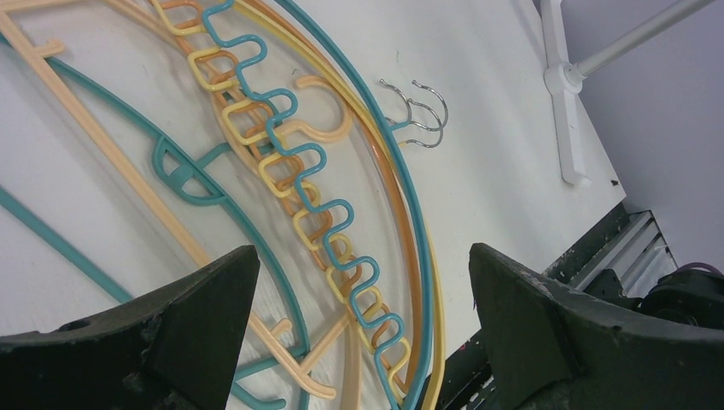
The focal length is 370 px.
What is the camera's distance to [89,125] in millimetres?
235

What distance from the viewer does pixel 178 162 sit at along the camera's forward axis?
0.271 m

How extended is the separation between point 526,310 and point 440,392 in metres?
0.290

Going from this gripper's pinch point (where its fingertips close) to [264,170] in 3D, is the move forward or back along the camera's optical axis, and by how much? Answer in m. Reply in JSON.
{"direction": "forward", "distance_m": 0.125}

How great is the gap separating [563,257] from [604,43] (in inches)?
15.17

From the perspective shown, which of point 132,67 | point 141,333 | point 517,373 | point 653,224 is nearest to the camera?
point 141,333

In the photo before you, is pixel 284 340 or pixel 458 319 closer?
pixel 284 340

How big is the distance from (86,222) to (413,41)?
37.7 cm

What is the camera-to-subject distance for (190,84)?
29.2 centimetres

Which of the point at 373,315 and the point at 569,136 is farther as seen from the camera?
the point at 569,136

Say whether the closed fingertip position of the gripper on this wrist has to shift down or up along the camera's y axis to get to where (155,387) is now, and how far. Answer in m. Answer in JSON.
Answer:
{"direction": "down", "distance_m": 0.019}

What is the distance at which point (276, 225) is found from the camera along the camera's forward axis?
298 millimetres

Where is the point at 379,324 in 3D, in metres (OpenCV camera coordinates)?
(0.009, 0.090, 0.280)

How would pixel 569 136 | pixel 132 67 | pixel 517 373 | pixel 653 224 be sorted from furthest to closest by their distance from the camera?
pixel 653 224 → pixel 569 136 → pixel 132 67 → pixel 517 373

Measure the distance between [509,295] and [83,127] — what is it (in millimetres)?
268

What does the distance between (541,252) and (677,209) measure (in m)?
0.343

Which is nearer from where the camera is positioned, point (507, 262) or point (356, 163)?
point (507, 262)

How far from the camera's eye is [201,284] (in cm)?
9.9

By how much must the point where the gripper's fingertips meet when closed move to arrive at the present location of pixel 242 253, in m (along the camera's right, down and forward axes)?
(-0.043, -0.002, -0.018)

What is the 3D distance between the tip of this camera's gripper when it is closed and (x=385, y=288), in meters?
0.195

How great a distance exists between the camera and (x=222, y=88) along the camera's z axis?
0.913 feet

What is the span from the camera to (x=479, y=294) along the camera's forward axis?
0.135m

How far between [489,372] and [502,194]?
8.07 inches

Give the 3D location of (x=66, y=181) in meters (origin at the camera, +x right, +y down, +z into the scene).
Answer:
(-0.194, -0.016, 0.234)

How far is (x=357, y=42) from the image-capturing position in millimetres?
395

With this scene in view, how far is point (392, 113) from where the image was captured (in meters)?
0.395

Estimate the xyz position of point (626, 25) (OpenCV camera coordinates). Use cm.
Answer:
(41.4, -29.0, 58.5)
